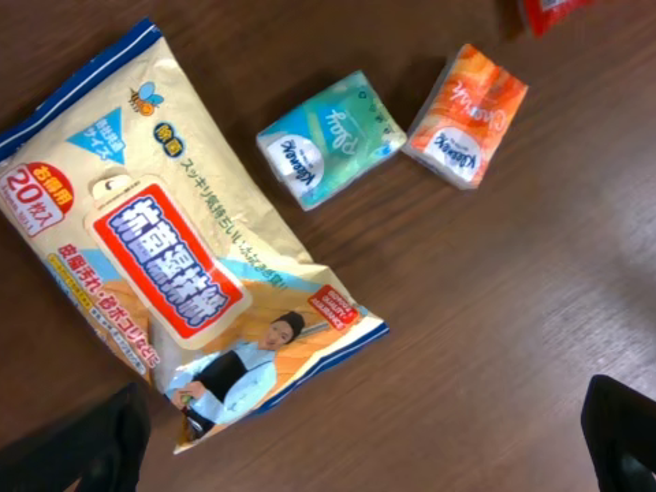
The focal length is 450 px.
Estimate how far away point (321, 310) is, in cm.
25.1
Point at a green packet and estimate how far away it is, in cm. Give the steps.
Position in the image: (338, 134)
Endpoints: (277, 177), (381, 105)
Span in the image = √((381 − 277)² + (177 − 105)²) = 126 px
Real span ≈ 7.5 cm
Depth = focal length × real span / span in the image = 450 × 7.5 / 126 = 26.8 cm
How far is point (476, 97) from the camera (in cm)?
27.2
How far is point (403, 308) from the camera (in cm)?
29.6
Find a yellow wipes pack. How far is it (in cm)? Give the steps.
Position in the image: (114, 178)
Endpoints: (52, 95), (283, 396)
Span in the image = √((283 − 52)² + (396 − 95)²) = 379 px
Real span ≈ 21.2 cm
Depth = focal length × real span / span in the image = 450 × 21.2 / 379 = 25.2 cm
